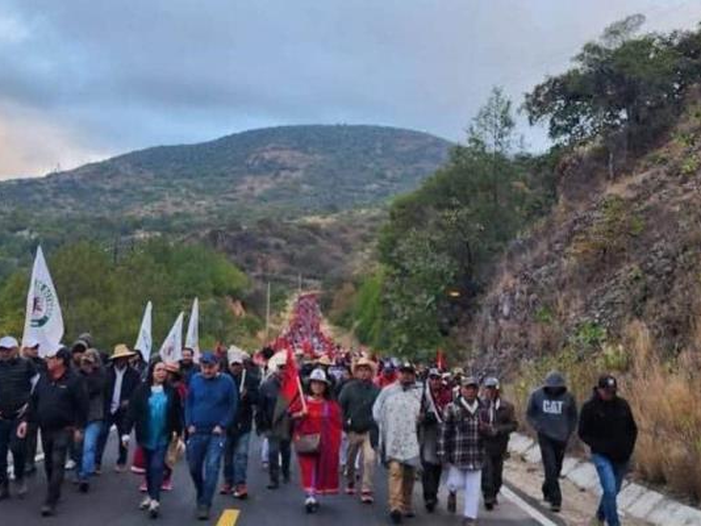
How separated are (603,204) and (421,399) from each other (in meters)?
21.1

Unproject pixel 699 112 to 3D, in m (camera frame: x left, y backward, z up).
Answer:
(-11.30, -32.08, 4.90)

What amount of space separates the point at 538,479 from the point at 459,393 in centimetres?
484

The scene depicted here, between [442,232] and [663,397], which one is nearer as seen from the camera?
[663,397]

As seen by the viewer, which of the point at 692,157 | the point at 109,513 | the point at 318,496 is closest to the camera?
the point at 109,513

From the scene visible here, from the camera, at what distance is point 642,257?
25.4 m

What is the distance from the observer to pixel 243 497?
12.1 m

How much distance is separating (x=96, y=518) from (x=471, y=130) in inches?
1416

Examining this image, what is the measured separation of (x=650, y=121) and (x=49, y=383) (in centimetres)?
3240

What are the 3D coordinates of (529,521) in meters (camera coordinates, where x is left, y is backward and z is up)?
(-2.07, -11.33, -3.00)

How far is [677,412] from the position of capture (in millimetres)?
13613

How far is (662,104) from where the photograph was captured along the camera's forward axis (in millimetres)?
38755

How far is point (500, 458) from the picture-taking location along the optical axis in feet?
41.8

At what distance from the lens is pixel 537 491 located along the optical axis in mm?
14231

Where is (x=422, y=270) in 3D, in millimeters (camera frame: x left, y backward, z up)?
(-3135, -42269, -317)

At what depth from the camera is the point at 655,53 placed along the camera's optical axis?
40303 mm

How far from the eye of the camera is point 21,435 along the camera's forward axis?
422 inches

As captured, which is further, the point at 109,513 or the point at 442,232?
the point at 442,232

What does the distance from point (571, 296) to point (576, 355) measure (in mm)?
5608

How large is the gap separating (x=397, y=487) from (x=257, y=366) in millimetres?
5979

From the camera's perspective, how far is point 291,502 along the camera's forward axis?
12.0 meters

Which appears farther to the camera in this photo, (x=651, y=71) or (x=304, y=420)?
(x=651, y=71)

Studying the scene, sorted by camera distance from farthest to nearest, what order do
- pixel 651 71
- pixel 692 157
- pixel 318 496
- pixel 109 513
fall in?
pixel 651 71 → pixel 692 157 → pixel 318 496 → pixel 109 513
